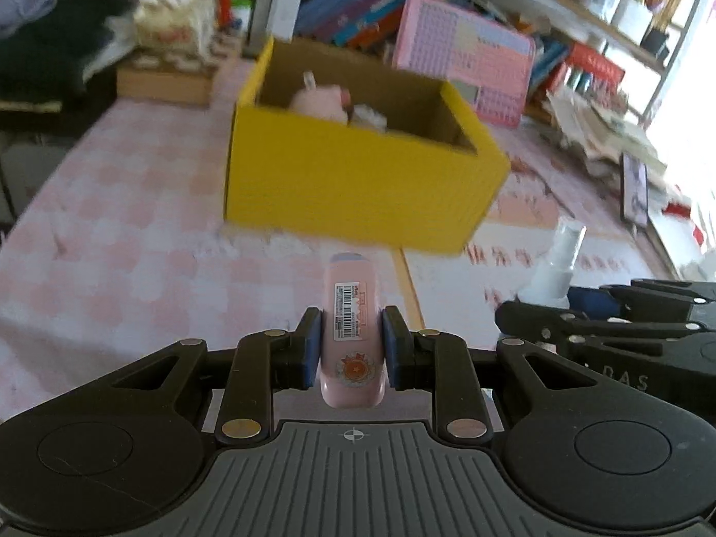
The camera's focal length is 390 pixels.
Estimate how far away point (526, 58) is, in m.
0.734
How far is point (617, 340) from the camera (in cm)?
12.4
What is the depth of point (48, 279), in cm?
23.2
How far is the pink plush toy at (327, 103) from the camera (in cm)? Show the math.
Actual size ≈ 6.2 cm
Opposite edges: (299, 90), (347, 113)
Apparent size = sqrt((347 - 299)^2 + (113 - 90)^2) = 53 px
Distance from the camera = focal length * actual size / apparent size = 390 * 6.2 / 53 = 45.6 cm
